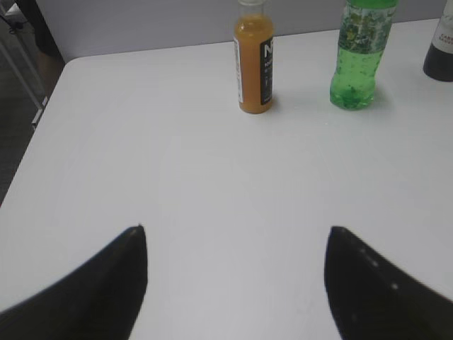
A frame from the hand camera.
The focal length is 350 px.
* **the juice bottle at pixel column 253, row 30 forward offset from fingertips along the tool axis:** 326 millimeters
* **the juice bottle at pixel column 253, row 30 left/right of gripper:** right
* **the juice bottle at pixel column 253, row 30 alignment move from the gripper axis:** right 25 millimeters; up 72 millimeters
